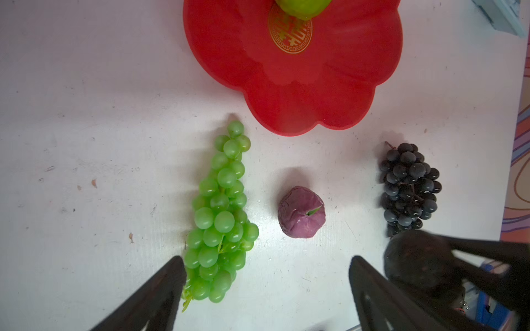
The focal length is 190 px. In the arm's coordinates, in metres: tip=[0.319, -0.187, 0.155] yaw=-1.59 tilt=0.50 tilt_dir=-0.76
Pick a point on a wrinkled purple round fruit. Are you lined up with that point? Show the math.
Wrinkled purple round fruit: pixel (301, 208)
Going straight down, the gripper lands at: (231, 207)
Error right in the picture ≈ 0.077 m
Error up in the picture ≈ -0.009 m
Picture right, in the arm's axes = (cos(yaw), sin(yaw)) = (cos(-1.59), sin(-1.59)) = (-0.019, -1.000)
Picture up, in the arm's axes = (-sin(yaw), cos(yaw)) = (1.000, -0.019)
Move = error right · picture right + error up · picture up = 0.077 · (-0.019, -1.000) + (-0.009) · (1.000, -0.019) = (-0.010, -0.077) m
Target = tip + move = (0.319, -0.187) + (-0.010, -0.077) = (0.309, -0.264) m
Distance to move = √((-0.010)² + (-0.077)²) = 0.078 m
Lined up (within 0.02 m)? 0.078 ≥ 0.02, so no
